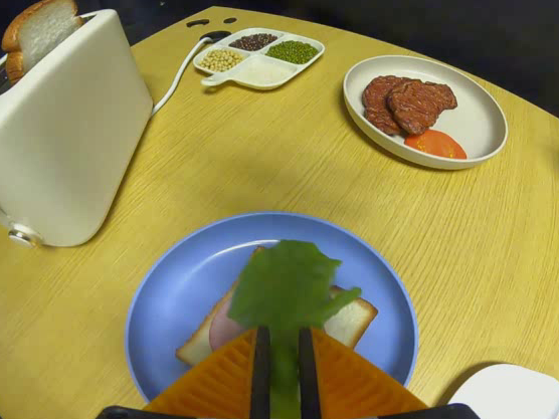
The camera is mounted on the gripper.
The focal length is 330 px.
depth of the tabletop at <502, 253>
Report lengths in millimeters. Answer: 254 mm
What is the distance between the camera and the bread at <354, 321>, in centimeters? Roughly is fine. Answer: 20 cm
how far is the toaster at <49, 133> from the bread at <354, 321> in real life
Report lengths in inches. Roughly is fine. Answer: 10 in
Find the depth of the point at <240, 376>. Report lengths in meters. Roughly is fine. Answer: 0.10 m
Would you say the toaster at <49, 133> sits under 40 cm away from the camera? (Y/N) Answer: Y
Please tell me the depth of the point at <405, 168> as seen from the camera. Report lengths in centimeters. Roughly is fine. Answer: 31 cm
